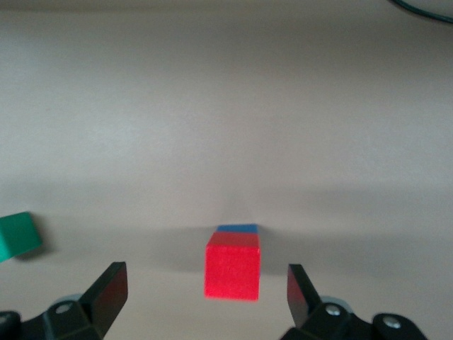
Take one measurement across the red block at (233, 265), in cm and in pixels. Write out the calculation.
Real size ≈ 5.0 cm
Endpoints: (205, 264), (259, 267)
Apparent size = √((259 - 205)² + (267 - 264)²) = 54 px
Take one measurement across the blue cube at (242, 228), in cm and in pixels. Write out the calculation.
Real size ≈ 4.8 cm
Endpoints: (216, 228), (257, 228)
Apparent size = 257 - 216 = 41 px
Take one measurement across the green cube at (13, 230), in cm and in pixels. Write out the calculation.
Real size ≈ 5.1 cm
Endpoints: (8, 215), (22, 254)
Apparent size = √((22 - 8)² + (254 - 215)²) = 41 px
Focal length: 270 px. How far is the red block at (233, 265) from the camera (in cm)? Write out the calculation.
Distance = focal length × real size / apparent size = 270 × 5.0 / 54 = 25.0 cm
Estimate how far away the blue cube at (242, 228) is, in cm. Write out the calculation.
Distance = focal length × real size / apparent size = 270 × 4.8 / 41 = 31.6 cm
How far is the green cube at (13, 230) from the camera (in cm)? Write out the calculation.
Distance = focal length × real size / apparent size = 270 × 5.1 / 41 = 33.6 cm
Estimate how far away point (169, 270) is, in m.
0.347
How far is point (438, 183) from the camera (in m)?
0.321
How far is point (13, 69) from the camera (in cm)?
35.5
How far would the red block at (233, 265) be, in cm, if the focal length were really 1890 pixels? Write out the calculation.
Distance = focal length × real size / apparent size = 1890 × 5.0 / 54 = 175.0 cm
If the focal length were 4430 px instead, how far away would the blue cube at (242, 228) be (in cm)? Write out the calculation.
Distance = focal length × real size / apparent size = 4430 × 4.8 / 41 = 518.6 cm
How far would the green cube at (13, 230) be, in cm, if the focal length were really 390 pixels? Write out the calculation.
Distance = focal length × real size / apparent size = 390 × 5.1 / 41 = 48.5 cm
